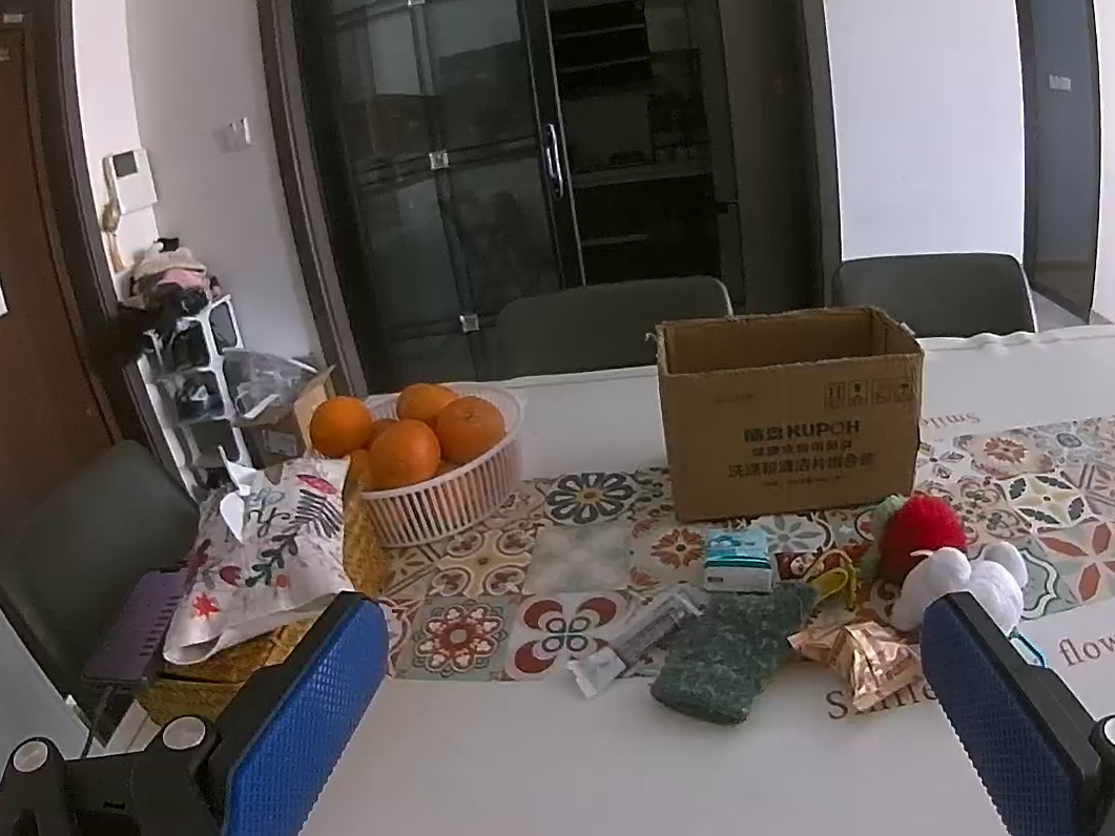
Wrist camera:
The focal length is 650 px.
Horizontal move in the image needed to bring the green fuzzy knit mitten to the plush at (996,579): right.
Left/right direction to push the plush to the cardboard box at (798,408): left.
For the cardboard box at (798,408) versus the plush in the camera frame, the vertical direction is up.
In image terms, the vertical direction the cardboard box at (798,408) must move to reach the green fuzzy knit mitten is down.
